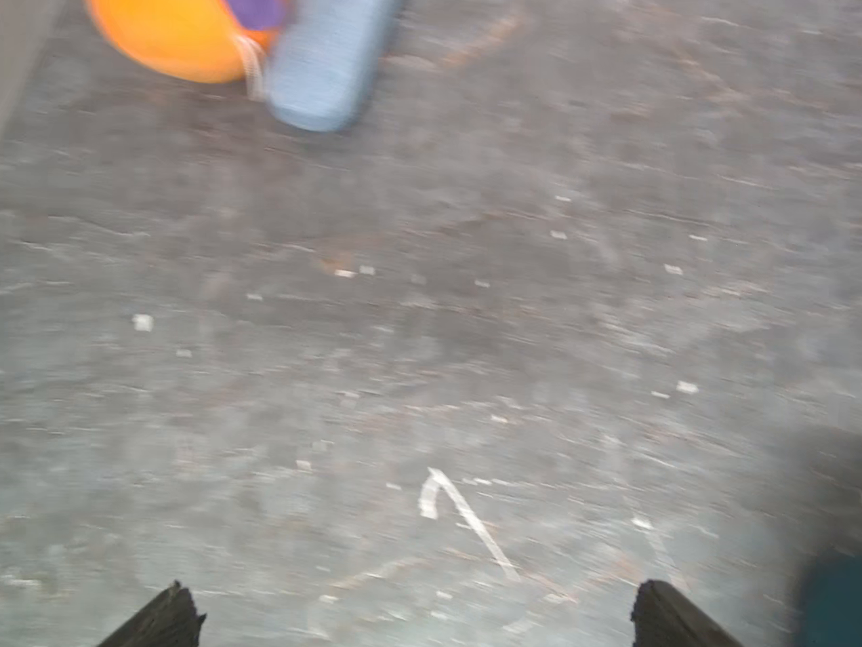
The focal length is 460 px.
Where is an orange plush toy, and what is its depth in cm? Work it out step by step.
Position in the image: (192, 22)
Edges: (98, 26), (280, 26)
Span in the image = 280 - 98 = 182 px
Real span ≈ 10.1 cm
Distance = focal length × real span / span in the image = 460 × 10.1 / 182 = 25.5 cm
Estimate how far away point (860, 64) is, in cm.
31.4
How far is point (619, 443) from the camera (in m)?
0.262
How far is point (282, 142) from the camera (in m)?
0.314
